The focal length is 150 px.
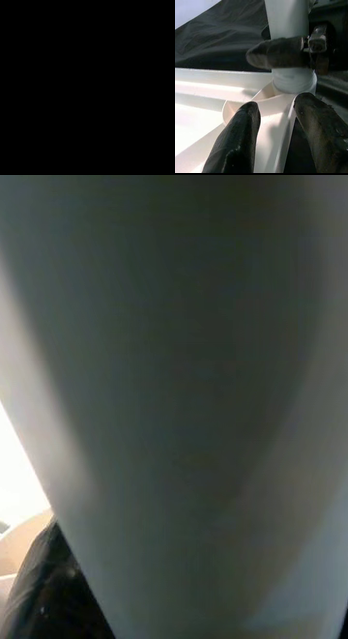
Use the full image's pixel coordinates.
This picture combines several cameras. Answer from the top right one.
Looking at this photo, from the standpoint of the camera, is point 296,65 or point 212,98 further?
point 212,98

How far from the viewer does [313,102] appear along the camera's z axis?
8.2 cm

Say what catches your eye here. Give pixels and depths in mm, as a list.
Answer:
- corner socket (294, 77): 148 mm

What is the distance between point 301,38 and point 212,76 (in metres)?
0.168

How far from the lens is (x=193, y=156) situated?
0.158 m

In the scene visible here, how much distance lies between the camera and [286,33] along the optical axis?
117mm

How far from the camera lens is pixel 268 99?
6.51 inches

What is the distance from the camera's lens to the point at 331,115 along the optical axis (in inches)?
2.65

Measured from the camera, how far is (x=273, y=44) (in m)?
0.112

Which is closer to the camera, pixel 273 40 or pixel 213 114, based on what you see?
pixel 273 40

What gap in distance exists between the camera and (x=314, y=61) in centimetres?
10.5

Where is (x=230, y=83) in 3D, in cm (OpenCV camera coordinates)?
(-4.8, -0.5, 22.6)

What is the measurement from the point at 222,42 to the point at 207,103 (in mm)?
202

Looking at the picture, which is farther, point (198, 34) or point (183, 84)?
point (198, 34)

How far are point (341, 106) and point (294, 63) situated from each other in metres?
0.124

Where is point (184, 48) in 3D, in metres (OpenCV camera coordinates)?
(-0.199, -0.100, 0.385)

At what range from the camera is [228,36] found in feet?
1.213

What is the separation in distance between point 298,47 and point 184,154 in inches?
6.12
